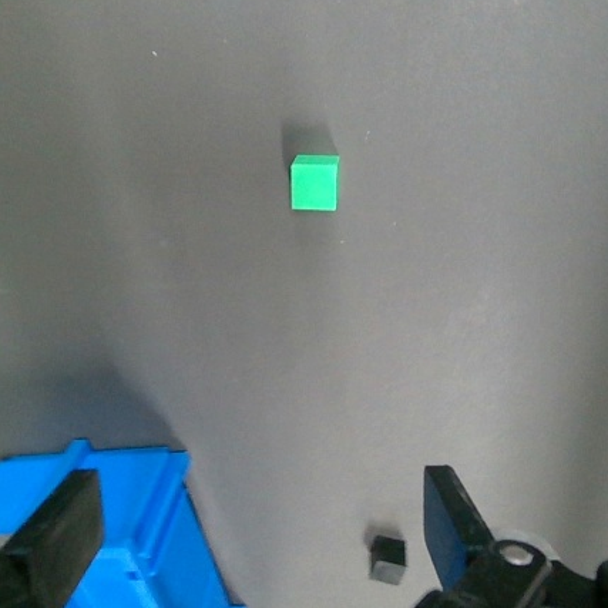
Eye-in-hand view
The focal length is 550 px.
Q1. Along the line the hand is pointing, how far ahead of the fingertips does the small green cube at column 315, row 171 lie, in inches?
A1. Around 11.2 inches to go.

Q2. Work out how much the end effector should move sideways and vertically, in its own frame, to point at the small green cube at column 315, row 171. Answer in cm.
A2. Shift 2.3 centimetres right and 13.5 centimetres up.

